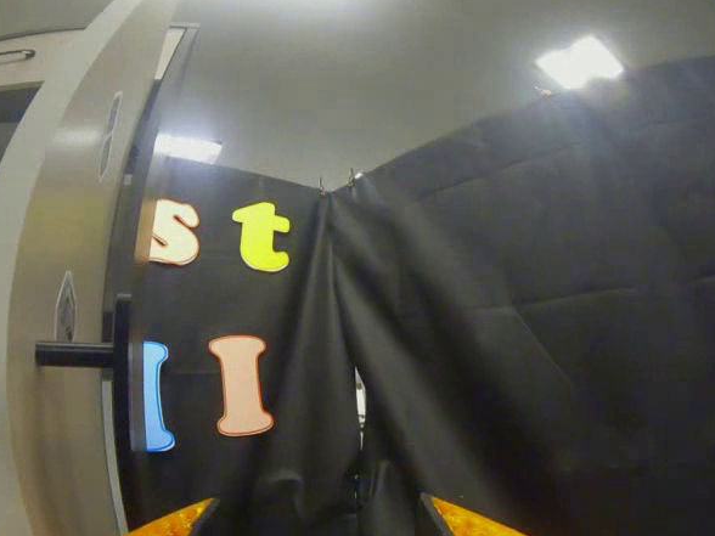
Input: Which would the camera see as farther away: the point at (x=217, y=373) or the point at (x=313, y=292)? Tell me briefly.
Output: The point at (x=313, y=292), by depth.
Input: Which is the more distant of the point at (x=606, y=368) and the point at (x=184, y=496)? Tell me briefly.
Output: The point at (x=184, y=496) is more distant.
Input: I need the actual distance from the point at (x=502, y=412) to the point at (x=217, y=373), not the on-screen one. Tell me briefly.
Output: They're about 75.6 cm apart.
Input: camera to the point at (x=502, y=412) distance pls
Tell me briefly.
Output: I'd estimate 71.1 cm.
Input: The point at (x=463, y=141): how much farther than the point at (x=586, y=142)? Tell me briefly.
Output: Roughly 28.1 cm farther from the camera.
